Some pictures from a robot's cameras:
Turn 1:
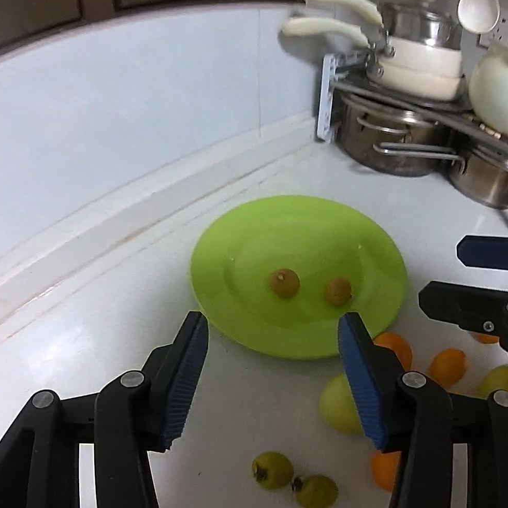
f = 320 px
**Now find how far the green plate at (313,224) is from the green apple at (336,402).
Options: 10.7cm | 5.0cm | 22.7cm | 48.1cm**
22.7cm

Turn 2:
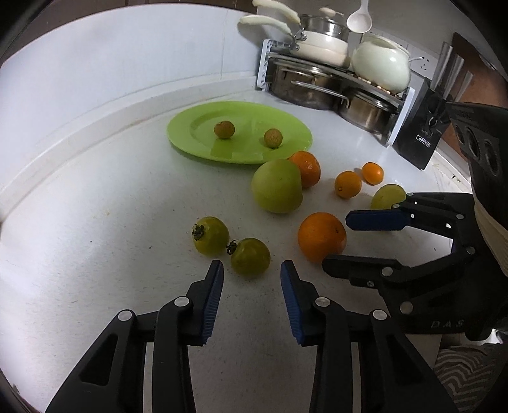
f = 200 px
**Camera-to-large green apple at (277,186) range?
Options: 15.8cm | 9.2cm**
15.8cm

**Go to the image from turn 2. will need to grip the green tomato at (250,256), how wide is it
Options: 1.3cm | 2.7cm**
2.7cm

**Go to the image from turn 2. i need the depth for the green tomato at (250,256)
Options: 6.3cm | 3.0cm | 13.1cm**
13.1cm

